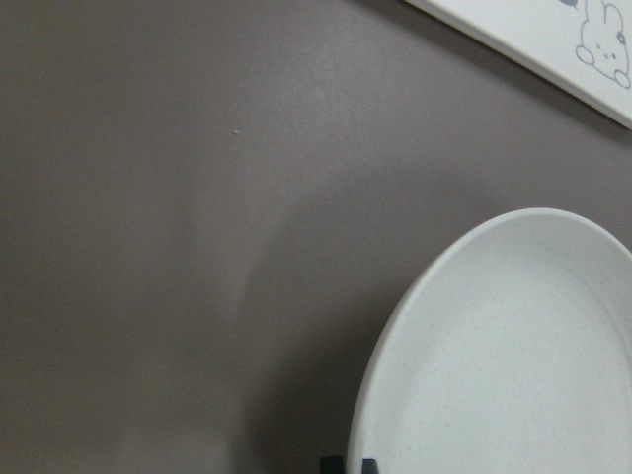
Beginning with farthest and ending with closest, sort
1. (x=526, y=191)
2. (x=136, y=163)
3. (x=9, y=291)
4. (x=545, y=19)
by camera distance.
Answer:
(x=545, y=19) > (x=526, y=191) > (x=136, y=163) > (x=9, y=291)

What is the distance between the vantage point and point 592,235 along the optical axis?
205 mm

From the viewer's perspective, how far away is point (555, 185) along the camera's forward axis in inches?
10.49

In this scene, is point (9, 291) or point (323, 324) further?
point (323, 324)

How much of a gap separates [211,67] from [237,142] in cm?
3.2

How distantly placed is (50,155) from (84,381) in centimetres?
7.6

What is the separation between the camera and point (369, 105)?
21.4cm

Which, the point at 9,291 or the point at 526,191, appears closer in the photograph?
the point at 9,291

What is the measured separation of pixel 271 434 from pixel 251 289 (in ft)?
0.181

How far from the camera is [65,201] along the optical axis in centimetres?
15.4

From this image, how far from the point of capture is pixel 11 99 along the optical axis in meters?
0.151

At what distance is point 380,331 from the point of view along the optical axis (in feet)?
0.662

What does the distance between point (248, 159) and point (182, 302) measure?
62 millimetres

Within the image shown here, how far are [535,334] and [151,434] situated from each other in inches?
6.56

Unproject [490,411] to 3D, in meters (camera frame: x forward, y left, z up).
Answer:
(0.196, -0.074, -0.073)

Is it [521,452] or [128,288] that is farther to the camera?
[521,452]

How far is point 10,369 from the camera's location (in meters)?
0.141

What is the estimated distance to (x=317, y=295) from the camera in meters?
0.190

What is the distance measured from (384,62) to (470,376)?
0.149 meters

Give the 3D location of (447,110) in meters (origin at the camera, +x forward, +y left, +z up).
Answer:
(0.236, -0.067, 0.067)

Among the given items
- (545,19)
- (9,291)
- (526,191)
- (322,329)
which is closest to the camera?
(9,291)

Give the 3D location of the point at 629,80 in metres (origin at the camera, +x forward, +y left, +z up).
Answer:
(0.310, -0.213, 0.108)

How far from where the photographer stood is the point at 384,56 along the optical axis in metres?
0.222
